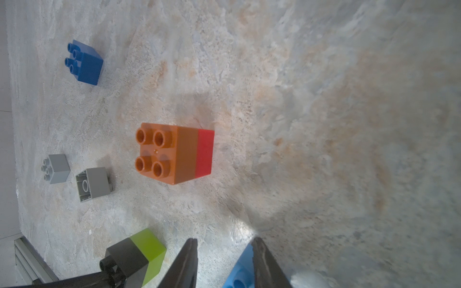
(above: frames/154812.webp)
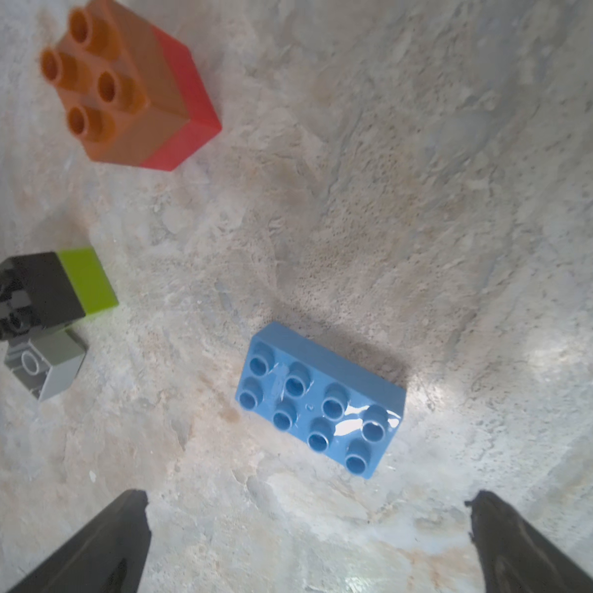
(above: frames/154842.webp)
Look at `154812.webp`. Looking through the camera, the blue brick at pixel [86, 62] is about 18.7cm away.
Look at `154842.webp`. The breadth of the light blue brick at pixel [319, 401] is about 3.7cm.
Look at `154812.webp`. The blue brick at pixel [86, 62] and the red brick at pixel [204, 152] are 18.9cm apart.
